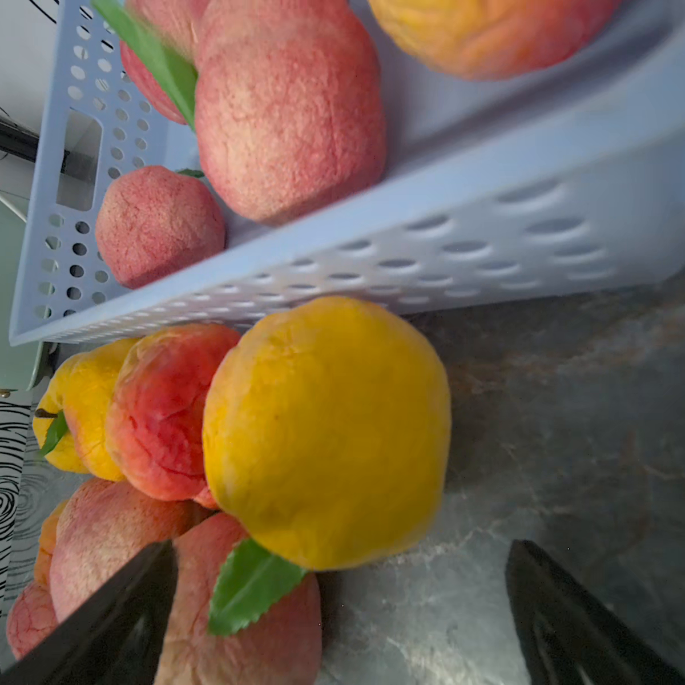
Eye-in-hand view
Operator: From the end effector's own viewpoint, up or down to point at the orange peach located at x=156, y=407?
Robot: Up
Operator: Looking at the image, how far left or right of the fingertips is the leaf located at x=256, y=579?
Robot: Left by 25 mm
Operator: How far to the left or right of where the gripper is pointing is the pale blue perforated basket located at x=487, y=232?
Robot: Right by 23 mm
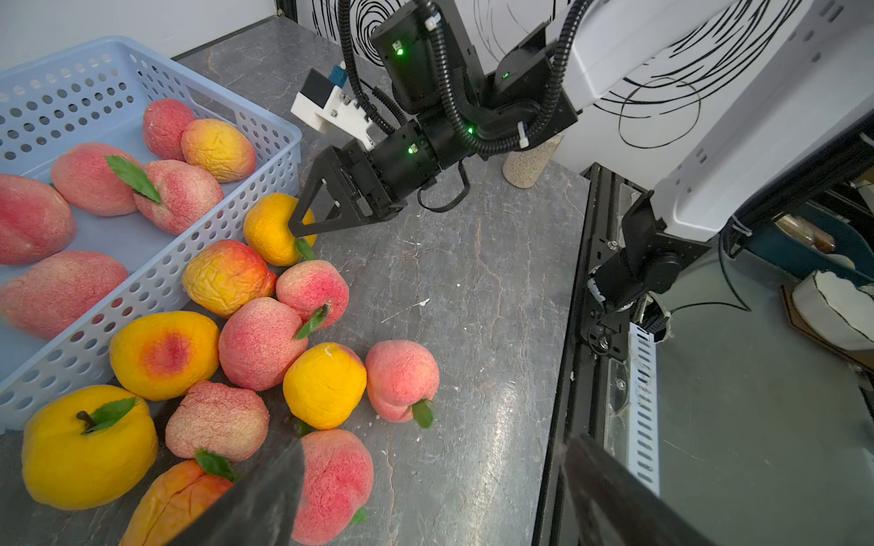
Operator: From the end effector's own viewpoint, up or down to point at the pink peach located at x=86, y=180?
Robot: Up
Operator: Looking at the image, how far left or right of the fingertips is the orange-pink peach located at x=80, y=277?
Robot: Left by 284 mm
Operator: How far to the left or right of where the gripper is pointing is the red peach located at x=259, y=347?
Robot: Left by 141 mm
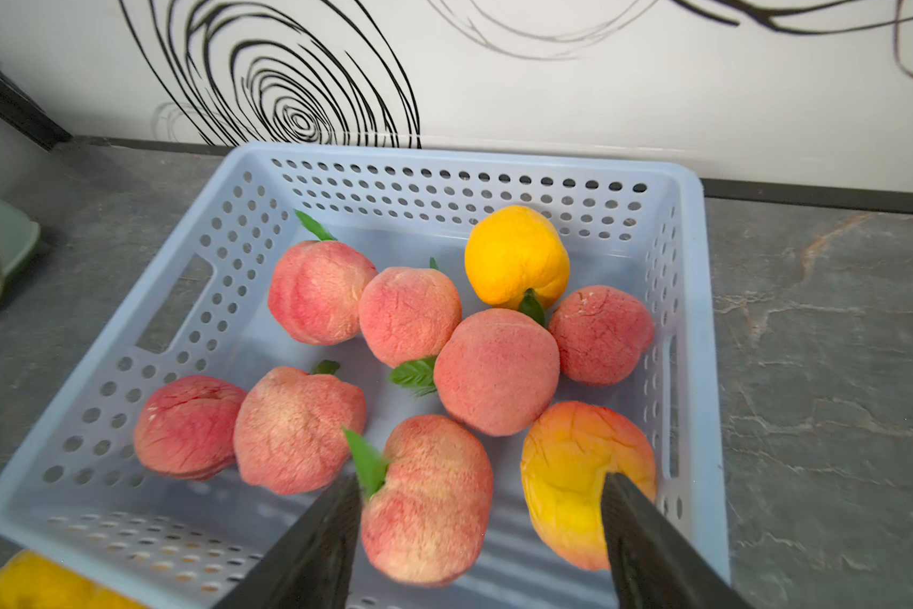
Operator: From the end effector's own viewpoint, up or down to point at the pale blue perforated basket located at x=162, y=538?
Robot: Down
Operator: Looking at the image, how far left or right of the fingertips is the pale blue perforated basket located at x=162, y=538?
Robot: Left by 176 mm
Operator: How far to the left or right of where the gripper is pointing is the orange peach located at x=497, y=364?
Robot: Right by 7 mm
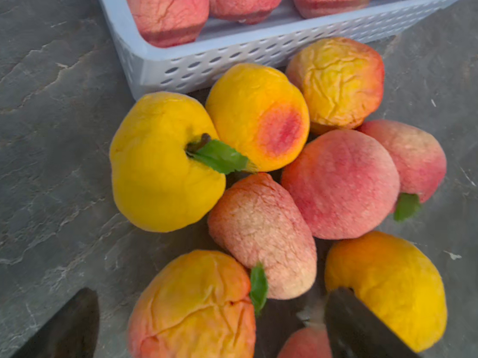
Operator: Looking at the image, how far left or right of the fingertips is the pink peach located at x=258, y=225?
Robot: Right by 26 mm
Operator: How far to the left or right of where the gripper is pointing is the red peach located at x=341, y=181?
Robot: Right by 78 mm
